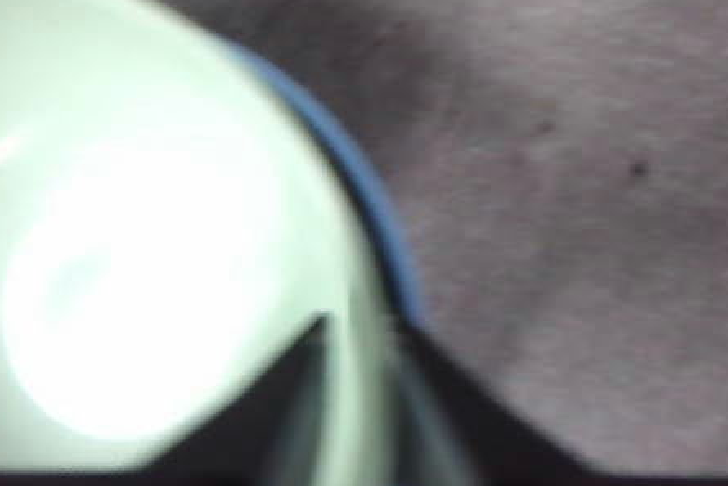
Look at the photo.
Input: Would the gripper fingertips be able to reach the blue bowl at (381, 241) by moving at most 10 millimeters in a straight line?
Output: no
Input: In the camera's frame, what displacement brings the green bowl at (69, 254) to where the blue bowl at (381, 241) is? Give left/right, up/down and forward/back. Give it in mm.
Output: right by 73 / up by 5 / back by 26
